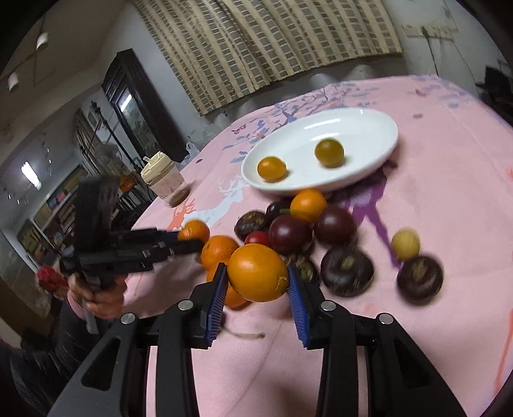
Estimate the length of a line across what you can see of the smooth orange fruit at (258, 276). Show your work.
Real size ≈ 3.7 cm
Edge pixels: (251, 243), (264, 302)
Apparent size = √((264 - 251)² + (302 - 243)²) = 60 px
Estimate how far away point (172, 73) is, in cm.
115.6
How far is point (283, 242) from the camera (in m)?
0.167
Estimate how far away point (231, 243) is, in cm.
19.9
